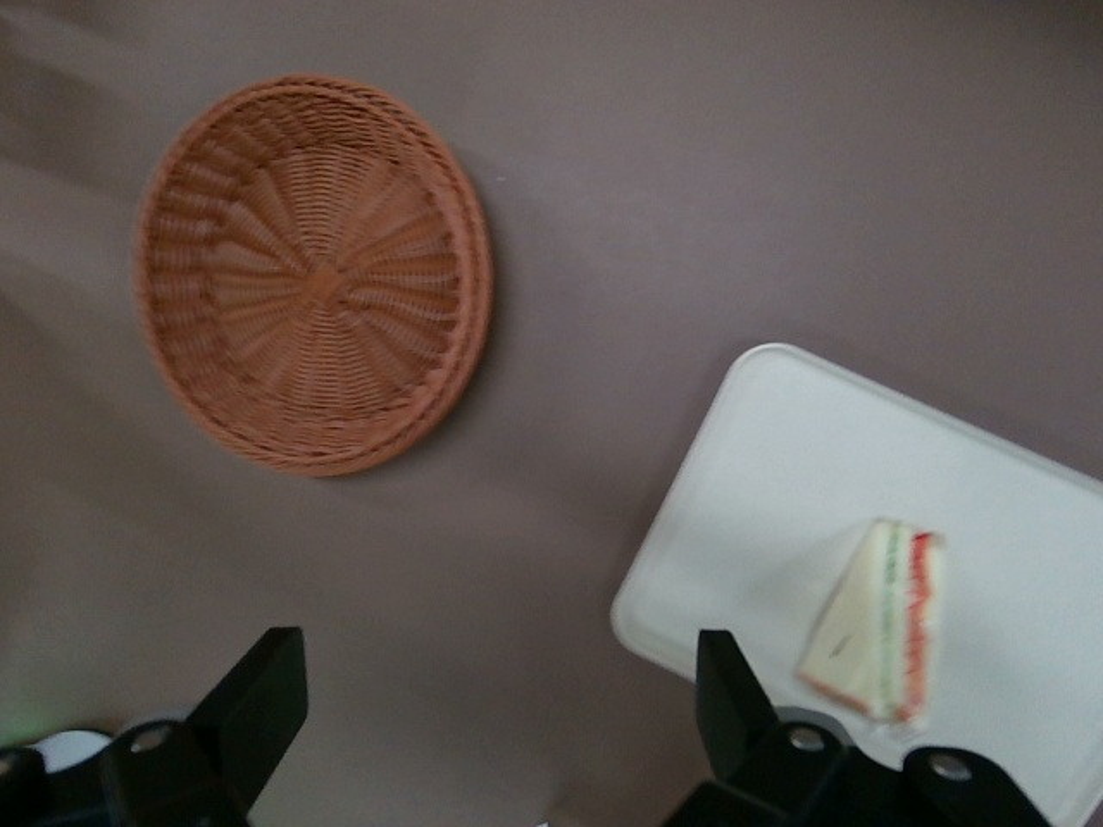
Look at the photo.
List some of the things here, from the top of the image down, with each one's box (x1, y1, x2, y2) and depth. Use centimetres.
- brown wicker basket: [136, 76, 491, 476]; 53.6 cm
- white tray: [612, 345, 1103, 827]; 50.1 cm

